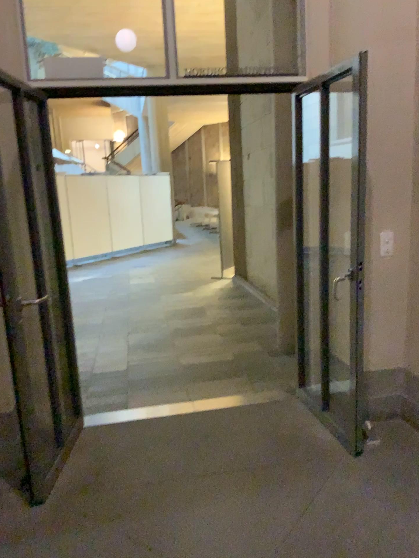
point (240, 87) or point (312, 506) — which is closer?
point (312, 506)

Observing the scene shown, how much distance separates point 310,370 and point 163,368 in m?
1.30

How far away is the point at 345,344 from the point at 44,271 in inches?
77.2

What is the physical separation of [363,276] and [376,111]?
0.96m

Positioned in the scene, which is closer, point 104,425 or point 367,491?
point 367,491

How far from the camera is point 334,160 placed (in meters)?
2.82

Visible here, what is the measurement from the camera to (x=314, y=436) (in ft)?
9.50

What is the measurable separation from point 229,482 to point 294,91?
2.33 m

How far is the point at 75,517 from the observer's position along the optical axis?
2.28 metres

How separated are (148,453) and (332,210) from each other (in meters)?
1.86

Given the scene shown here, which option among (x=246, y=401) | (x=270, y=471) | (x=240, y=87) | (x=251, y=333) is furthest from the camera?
(x=251, y=333)

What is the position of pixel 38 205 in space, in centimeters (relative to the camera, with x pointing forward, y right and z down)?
(287, -105, -45)

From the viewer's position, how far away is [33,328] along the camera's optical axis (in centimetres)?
256

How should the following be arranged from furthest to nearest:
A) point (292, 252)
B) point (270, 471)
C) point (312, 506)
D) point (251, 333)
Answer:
point (251, 333) → point (292, 252) → point (270, 471) → point (312, 506)

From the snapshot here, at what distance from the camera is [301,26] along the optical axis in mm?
3175

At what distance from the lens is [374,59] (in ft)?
8.67

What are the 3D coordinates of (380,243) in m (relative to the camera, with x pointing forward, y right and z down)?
(2.80, 1.03, -0.21)

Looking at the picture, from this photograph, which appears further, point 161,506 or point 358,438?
point 358,438

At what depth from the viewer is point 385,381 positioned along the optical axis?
9.79 feet

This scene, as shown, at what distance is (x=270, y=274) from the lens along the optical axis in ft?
15.9

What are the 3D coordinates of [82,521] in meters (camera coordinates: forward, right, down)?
(2.25, -0.61, 1.16)

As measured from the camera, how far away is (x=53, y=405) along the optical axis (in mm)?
2734

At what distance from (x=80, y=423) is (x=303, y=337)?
1.67 metres
